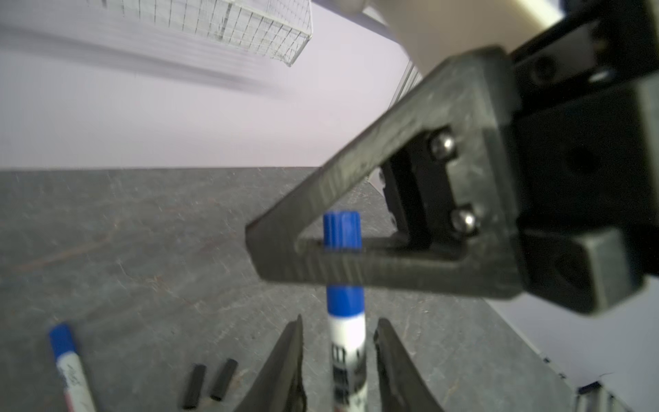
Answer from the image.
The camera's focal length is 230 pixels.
TCP lateral offset to the blue cap @ (62, 345) (cm; positive means right) ... -26.3
gripper advance to level with the blue cap @ (62, 345) (cm) ... 8.6
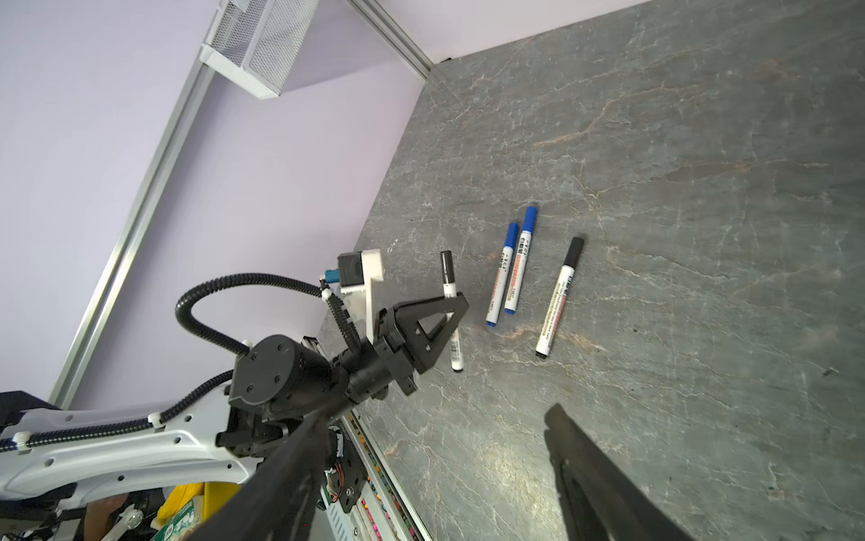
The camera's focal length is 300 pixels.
TCP lateral offset to the black cap @ (575, 250) (cm; positive means right) ... 16.3
gripper advance to level with the black cap @ (575, 250) (cm) ... 25.6
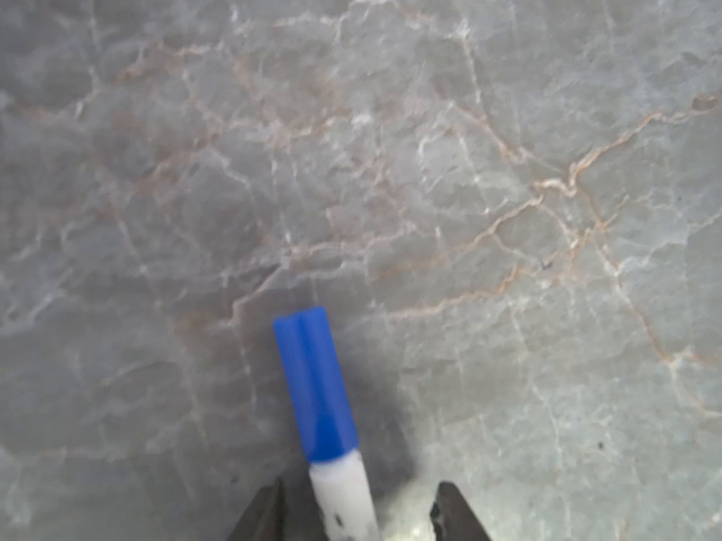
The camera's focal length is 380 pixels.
TCP lateral offset to the blue-tip pen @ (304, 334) (cm; positive means right) ... -1.0
gripper advance to level with the blue-tip pen (cm) ... 1.5
